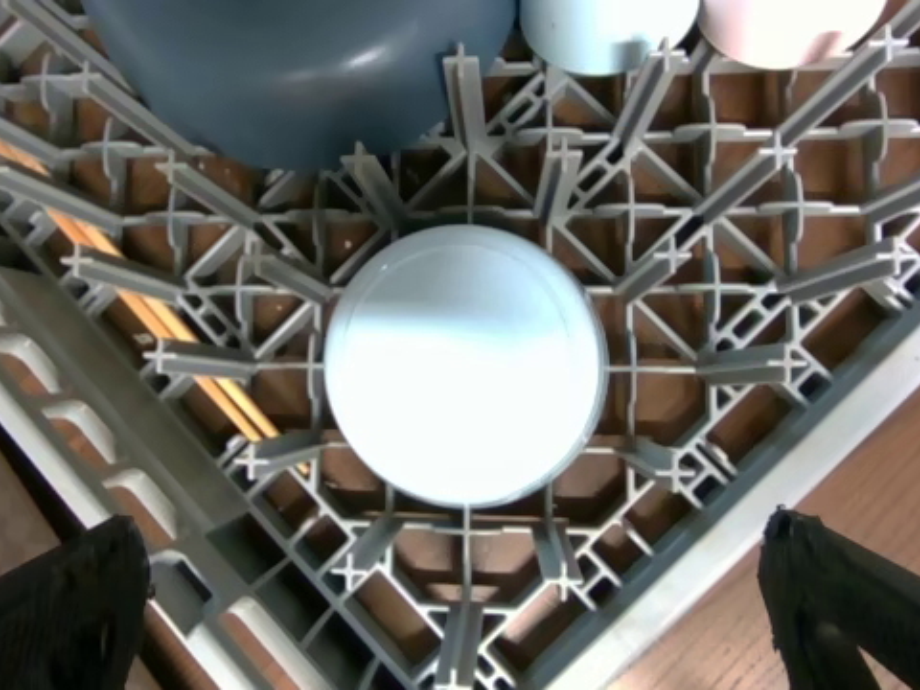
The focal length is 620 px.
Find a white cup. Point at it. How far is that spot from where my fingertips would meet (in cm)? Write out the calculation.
Where the fingertips would meet: at (439, 570), depth ≈ 9.5 cm
White cup: at (593, 37), depth ≈ 24.8 cm
Ahead = object depth − fingertip depth = 24.8 − 9.5 = 15.3 cm
Right of the fingertips ≈ 6.1 cm
Down from the fingertips ≈ -15.7 cm
Total distance = √(ahead² + right² + down²) = √(15.3² + 6.1² + (-15.7)²) = 22.8 cm
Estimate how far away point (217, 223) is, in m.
0.32
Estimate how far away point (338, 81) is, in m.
0.23
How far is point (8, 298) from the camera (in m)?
0.28
